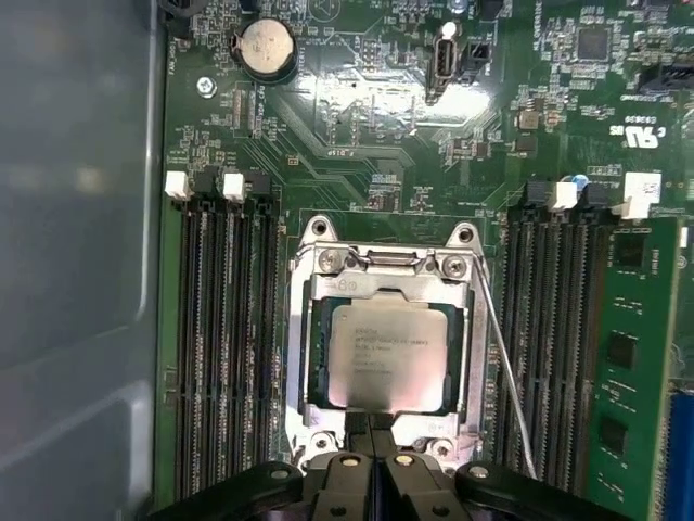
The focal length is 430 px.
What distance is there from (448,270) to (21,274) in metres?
0.129

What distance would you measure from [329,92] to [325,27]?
0.025m

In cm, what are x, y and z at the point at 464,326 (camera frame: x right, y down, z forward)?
(4.5, 2.3, 16.1)

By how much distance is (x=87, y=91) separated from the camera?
12.4cm

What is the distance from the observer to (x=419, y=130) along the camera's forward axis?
0.537 ft

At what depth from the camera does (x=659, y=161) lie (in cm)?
16.1

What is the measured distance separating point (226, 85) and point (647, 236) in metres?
0.158

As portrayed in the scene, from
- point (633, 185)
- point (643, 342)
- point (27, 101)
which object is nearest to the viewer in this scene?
point (27, 101)

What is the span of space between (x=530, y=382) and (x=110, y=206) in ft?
0.533

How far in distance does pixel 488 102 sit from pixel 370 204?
0.194 feet

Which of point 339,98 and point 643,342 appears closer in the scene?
point 643,342

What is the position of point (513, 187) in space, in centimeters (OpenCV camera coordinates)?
(6.4, -3.0, 16.3)

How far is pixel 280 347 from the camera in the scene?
167 millimetres

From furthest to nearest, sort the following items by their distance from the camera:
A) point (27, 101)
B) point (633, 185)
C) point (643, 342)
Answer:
1. point (633, 185)
2. point (643, 342)
3. point (27, 101)

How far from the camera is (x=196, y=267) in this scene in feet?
0.544

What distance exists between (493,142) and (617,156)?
0.047 metres

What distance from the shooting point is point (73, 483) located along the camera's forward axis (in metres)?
0.130

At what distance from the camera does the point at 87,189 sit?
127 mm

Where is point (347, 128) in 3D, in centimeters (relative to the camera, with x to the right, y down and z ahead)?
(0.1, -5.2, 16.4)

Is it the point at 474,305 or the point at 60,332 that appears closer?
the point at 60,332

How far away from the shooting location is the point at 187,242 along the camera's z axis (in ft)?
0.538

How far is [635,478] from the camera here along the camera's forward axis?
0.139 m
